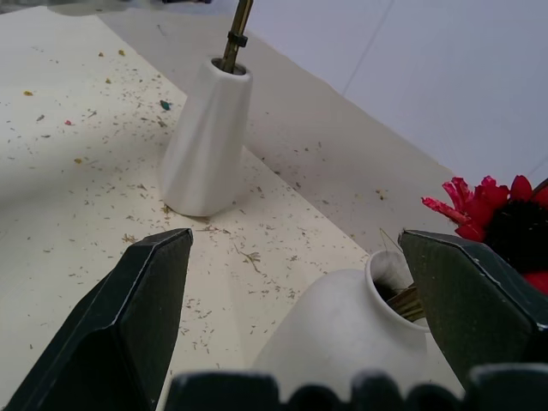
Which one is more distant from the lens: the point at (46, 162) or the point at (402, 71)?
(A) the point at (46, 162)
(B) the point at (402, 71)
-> B
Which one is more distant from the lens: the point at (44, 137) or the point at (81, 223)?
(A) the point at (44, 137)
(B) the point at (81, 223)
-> A
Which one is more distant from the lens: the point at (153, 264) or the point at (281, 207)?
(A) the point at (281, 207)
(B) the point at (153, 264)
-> A
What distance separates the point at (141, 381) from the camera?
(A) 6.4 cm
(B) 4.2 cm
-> A
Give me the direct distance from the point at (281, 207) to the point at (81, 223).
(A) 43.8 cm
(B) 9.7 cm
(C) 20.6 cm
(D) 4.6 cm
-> C
